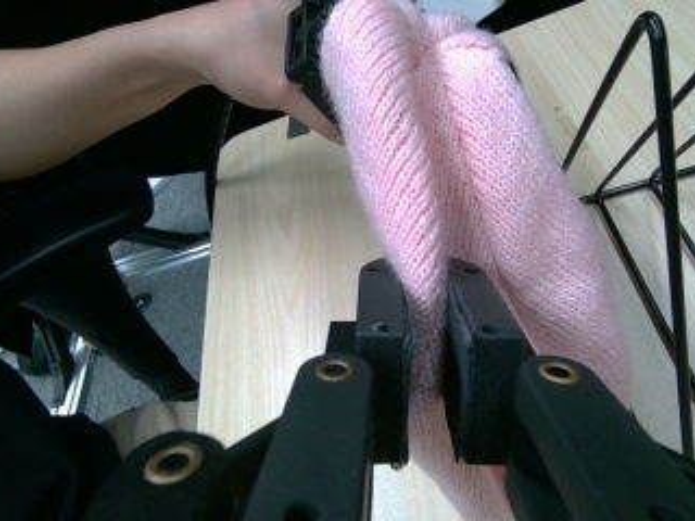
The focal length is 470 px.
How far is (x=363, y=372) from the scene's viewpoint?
2.78 inches

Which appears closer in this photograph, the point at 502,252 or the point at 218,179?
the point at 502,252

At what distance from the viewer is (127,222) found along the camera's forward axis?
0.40 m

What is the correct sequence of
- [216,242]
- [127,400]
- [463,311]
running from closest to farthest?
[463,311], [216,242], [127,400]

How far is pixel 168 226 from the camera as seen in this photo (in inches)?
62.90

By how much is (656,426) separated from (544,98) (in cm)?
23.5

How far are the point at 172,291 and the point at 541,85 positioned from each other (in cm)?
127.2

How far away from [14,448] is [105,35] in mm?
285

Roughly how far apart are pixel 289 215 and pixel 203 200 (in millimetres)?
1317

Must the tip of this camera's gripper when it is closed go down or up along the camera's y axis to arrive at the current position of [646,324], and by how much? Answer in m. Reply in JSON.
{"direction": "down", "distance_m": 0.024}

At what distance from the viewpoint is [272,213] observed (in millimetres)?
383

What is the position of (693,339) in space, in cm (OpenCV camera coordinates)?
(16.9, 3.9, 22.1)

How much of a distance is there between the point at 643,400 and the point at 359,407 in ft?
0.69

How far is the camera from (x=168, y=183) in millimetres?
1734

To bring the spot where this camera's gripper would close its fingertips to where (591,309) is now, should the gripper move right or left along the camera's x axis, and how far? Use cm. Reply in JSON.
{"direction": "right", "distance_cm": 4.6}

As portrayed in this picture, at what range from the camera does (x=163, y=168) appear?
137.1cm

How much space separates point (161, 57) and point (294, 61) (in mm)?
97

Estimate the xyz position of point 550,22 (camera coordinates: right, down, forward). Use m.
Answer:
(0.168, -0.197, 0.382)

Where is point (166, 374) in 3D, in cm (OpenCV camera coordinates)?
(-22.2, 14.0, 58.7)

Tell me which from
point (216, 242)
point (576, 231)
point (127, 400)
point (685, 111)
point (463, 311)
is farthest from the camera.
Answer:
point (127, 400)

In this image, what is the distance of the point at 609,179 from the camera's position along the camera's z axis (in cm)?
24.0

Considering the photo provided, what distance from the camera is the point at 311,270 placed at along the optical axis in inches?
13.16

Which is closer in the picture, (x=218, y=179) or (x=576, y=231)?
(x=576, y=231)

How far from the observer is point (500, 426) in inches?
3.07

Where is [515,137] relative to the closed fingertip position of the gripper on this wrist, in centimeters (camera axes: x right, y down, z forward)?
(3.0, -4.1, 1.0)

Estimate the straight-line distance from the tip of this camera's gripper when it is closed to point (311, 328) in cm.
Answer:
20.2

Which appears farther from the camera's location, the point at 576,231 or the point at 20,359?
the point at 20,359
